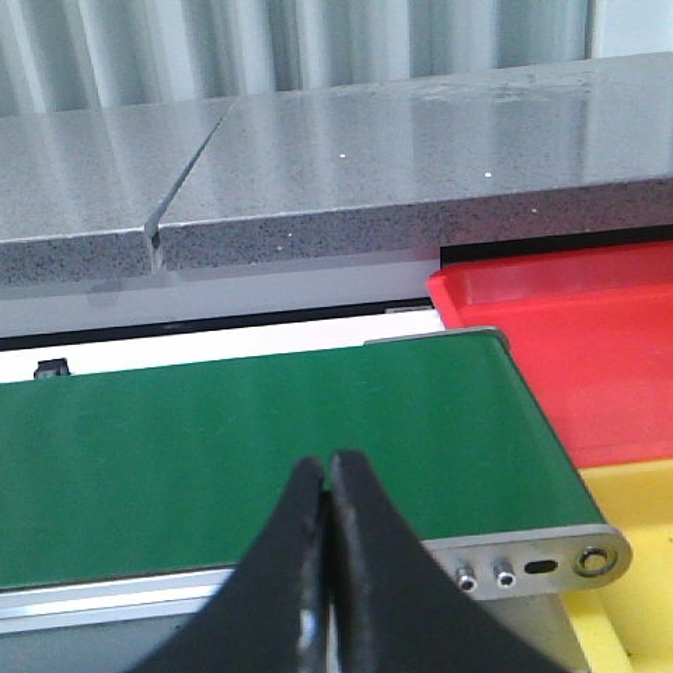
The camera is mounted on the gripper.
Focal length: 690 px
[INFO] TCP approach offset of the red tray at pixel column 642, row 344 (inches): 13.9
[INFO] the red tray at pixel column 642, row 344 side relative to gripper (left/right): right
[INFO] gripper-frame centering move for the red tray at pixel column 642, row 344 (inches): right: 8.6 and down: 4.5
